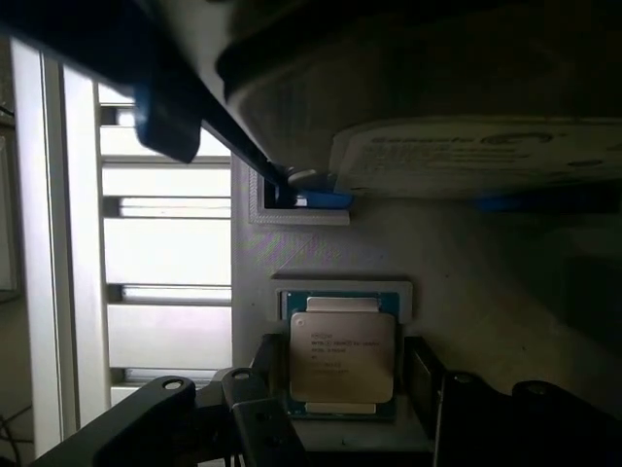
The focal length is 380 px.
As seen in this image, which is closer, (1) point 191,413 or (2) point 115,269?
(1) point 191,413

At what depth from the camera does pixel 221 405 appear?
99 mm

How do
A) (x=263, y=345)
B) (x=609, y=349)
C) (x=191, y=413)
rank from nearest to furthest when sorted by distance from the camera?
(x=191, y=413)
(x=263, y=345)
(x=609, y=349)

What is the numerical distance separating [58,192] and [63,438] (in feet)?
0.383

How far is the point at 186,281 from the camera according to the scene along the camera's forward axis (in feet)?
0.571

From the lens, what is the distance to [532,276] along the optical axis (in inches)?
6.35

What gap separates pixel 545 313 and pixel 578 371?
30mm

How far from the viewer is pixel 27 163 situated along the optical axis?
16.8 centimetres

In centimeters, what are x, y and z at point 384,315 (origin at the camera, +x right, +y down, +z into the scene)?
(2.9, 3.1, 15.1)

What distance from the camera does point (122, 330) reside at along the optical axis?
0.581ft

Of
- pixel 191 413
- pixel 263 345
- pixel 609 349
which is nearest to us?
pixel 191 413

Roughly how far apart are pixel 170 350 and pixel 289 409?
6.2cm

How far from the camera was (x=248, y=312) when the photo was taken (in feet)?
0.546

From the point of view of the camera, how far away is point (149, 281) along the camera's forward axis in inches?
6.88

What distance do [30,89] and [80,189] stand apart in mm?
47

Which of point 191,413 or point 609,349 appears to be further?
point 609,349

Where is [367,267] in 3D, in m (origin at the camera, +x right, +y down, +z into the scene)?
(0.025, 0.012, 0.163)

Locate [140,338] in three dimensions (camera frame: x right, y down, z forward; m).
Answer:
(-0.079, 0.047, 0.177)

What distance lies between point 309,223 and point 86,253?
115 millimetres

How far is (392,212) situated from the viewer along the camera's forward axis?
16.1cm

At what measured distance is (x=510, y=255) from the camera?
0.528 feet

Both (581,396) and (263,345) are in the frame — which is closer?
(263,345)

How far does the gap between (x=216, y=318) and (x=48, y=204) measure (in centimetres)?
9.1
